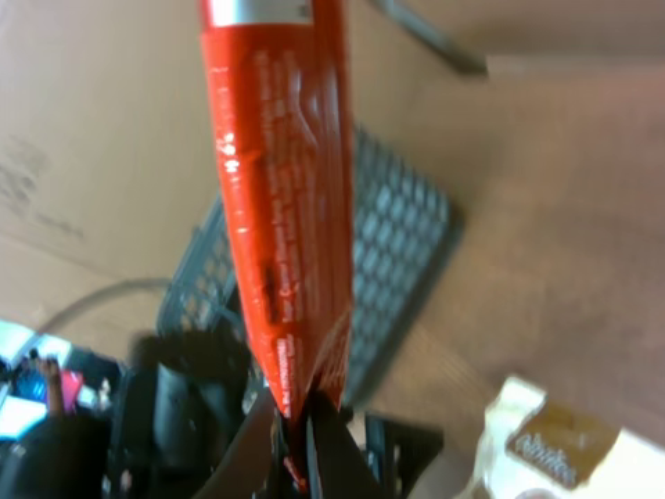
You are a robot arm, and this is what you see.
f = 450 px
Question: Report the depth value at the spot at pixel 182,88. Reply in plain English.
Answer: Roughly 31.2 inches from the viewpoint.

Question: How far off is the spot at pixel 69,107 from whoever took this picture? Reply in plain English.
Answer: It's 29.2 inches away.

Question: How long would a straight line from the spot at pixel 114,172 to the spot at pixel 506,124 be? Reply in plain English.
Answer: Looks like 26.0 inches.

